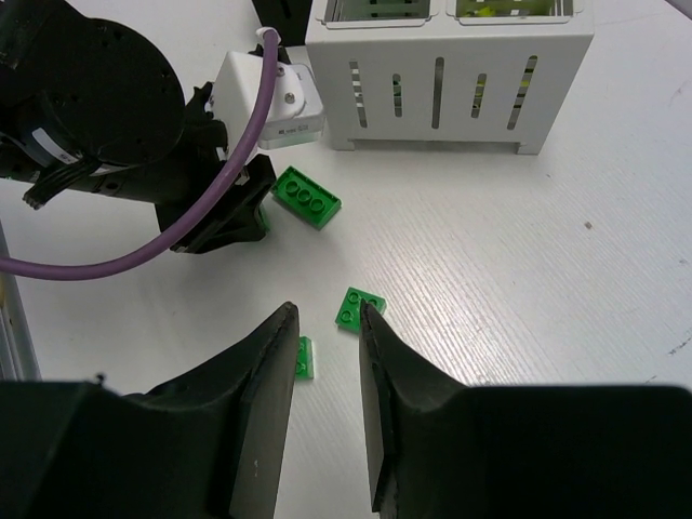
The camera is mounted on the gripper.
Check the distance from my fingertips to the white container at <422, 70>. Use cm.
The white container at <422, 70> is 23.1 cm away.
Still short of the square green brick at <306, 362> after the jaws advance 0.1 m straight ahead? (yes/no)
No.
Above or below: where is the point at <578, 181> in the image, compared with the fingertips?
The point at <578, 181> appears above the fingertips in the image.
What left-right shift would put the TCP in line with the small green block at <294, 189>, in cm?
4.3 cm left to line up with the small green block at <294, 189>.
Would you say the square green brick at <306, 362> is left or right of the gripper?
Left, as far as I can tell.
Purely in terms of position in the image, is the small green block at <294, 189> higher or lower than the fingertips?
The small green block at <294, 189> is higher in the image.
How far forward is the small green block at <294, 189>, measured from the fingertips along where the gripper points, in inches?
8.7 in in the pointing direction.
